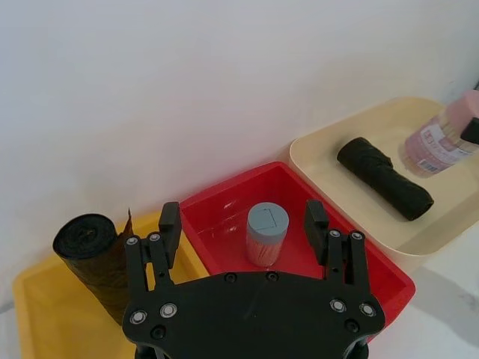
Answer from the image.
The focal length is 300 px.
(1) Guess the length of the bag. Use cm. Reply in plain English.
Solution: 17.3 cm end to end.
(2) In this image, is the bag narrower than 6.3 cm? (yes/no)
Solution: yes
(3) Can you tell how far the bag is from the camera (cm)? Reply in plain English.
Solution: 48.1 cm from the camera.
